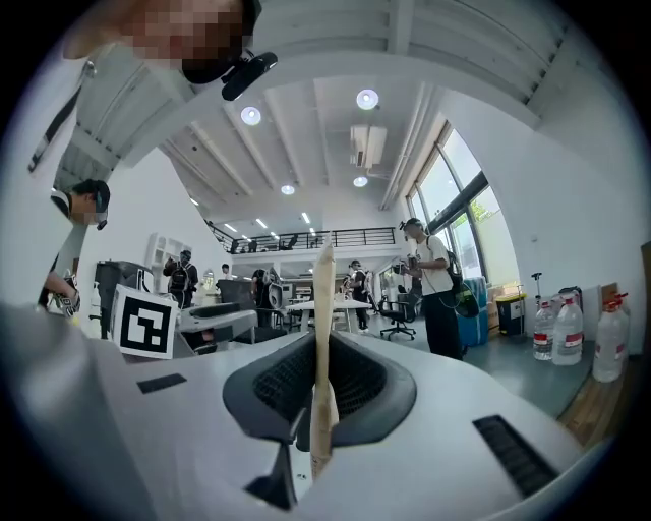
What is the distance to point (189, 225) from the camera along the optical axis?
10.067ft

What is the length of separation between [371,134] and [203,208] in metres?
8.801

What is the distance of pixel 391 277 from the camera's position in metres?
5.824

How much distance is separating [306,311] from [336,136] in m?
5.438

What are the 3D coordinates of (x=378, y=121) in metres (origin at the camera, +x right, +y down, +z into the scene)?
(1.543, -3.968, 3.467)

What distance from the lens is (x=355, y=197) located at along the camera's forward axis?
21.098 feet

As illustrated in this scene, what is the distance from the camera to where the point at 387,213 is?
602.6 cm

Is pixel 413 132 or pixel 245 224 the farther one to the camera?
pixel 245 224

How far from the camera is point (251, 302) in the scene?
5.282 feet

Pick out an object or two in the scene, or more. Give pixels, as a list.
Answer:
- thin tan card (322, 304)

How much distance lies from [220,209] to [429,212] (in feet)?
30.973

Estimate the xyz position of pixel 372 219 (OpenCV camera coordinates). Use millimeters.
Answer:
(1941, -1595, 6103)

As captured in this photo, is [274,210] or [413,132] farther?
[274,210]

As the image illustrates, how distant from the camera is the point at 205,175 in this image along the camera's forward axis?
5218 millimetres

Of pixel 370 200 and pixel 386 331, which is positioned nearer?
pixel 386 331

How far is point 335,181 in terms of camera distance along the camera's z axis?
6272 millimetres

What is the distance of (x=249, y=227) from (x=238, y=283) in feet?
23.771

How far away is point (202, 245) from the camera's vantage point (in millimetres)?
3501
